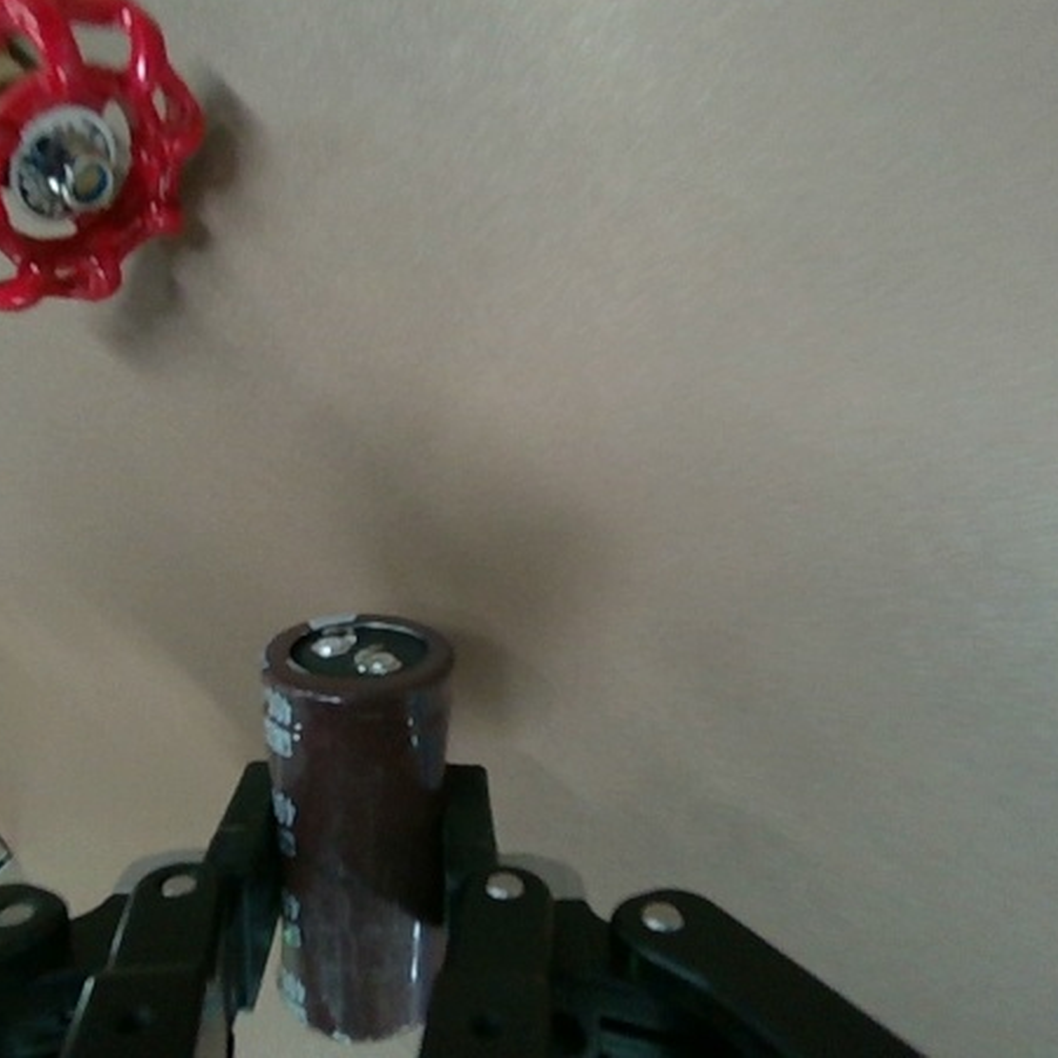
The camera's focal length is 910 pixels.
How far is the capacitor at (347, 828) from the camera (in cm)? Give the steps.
Physical size ≈ 2.5 cm
Opposite edges: (277, 828), (442, 828)
Apparent size = 442 − 277 = 165 px
Distance = focal length × physical size / apparent size = 910 × 2.5 / 165 = 13.8 cm
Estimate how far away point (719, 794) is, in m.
0.168
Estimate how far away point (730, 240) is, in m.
0.144
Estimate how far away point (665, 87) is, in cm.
14.0
